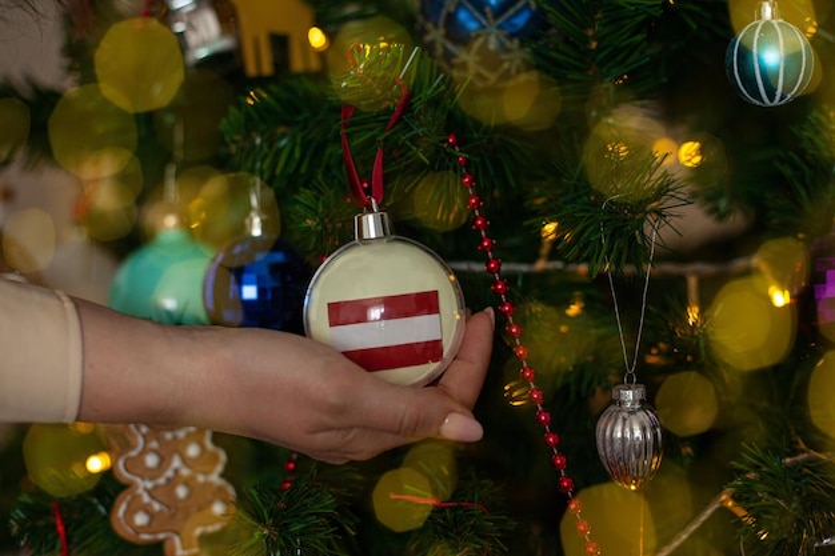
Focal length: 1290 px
Operator: The turquoise ornament @ column 163, row 280 or the red beaded garland @ column 519, row 350, which one's closer?
Robot: red beaded garland
Operator: Would you say the transparent ornament @ column 387, row 304 or the blue glass ornament @ column 256, row 284 is farther from the camera?
Robot: blue glass ornament
Operator: Jaw opening for the transparent ornament @ column 387, row 304 in cm? Round it. Number only.
Robot: 8
